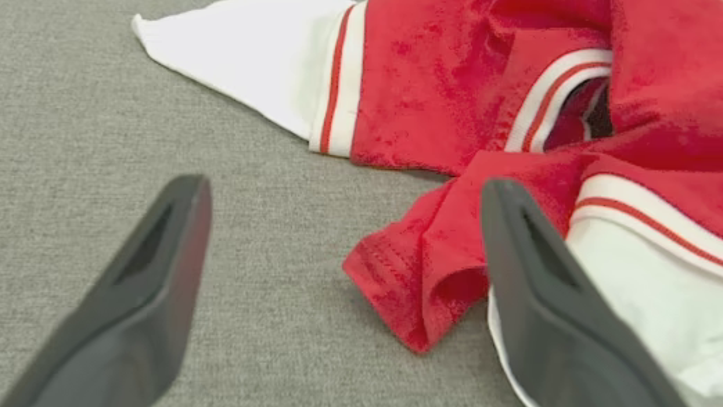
Prompt: Need the camera-distance difference: pixel (611, 233) minus pixel (586, 341). No need to be exact.
Response: 135mm

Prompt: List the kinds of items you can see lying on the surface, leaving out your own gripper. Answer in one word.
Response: Clothing

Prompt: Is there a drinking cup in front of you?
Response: No, there's no cup.

Prompt: Quick one: depth of pixel (258, 363)? No need to be exact.
Response: 200mm

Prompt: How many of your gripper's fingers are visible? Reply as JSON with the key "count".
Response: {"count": 2}

Prompt: How much distance lies between pixel (581, 58) and the point at (684, 144), point to point? No need to be exact.
Response: 47mm

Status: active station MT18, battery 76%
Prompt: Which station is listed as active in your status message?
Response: The active station is MT18.

